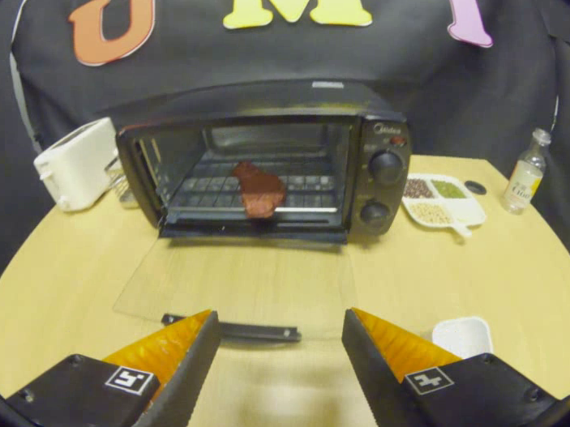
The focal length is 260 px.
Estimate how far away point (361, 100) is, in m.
0.284
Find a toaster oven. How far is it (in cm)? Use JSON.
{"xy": [319, 133], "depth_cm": 49.6}
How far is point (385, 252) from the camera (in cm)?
34.1
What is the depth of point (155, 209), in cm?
34.7
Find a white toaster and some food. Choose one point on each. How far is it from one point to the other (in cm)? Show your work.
White toaster: at (73, 163), depth ≈ 39.7 cm
Food: at (261, 183), depth ≈ 37.2 cm
Difference in the image plane ≈ 41.1 cm
Depth difference = 39.7 - 37.2 = 2.5 cm
Total distance = √(difference in the image plane² + depth difference²) = √(41.1² + 2.5²) = 41.2 cm
